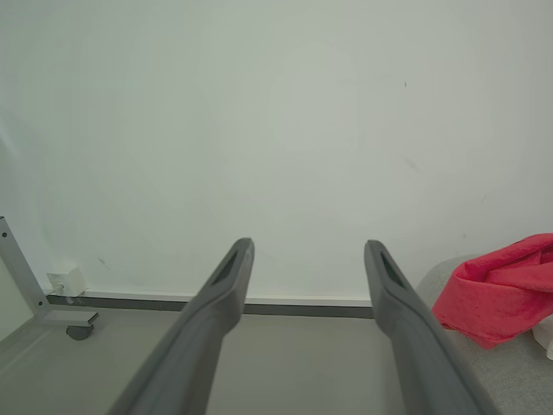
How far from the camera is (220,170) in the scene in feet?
2.32

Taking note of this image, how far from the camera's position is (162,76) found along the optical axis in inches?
26.10

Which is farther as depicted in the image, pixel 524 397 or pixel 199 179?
pixel 199 179

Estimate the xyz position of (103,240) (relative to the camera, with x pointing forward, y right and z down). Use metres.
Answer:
(0.882, -0.505, 0.099)

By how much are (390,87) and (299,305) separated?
58.3 cm

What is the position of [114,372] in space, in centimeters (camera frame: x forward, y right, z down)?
(72.0, -40.9, 41.5)

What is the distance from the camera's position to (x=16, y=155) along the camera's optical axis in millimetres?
848

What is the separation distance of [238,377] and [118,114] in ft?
2.24

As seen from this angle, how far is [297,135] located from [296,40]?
0.590 feet

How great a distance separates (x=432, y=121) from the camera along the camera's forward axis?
0.55 m

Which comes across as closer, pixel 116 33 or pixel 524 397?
pixel 524 397

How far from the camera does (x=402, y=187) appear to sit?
1.994 feet

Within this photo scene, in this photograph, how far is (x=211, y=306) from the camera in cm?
7.9

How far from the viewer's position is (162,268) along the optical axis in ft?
2.84

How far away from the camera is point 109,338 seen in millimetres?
840

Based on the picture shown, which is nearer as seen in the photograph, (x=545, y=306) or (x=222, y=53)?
(x=545, y=306)

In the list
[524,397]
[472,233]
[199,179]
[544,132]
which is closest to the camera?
[524,397]

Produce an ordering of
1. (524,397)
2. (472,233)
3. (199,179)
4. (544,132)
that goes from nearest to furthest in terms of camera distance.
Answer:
(524,397) → (544,132) → (472,233) → (199,179)

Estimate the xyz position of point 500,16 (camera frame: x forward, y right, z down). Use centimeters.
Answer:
(45.9, 39.5, -34.2)

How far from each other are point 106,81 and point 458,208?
33.43 inches

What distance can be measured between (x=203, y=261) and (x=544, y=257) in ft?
2.48

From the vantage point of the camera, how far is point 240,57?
1.995 feet

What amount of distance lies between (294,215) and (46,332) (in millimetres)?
850
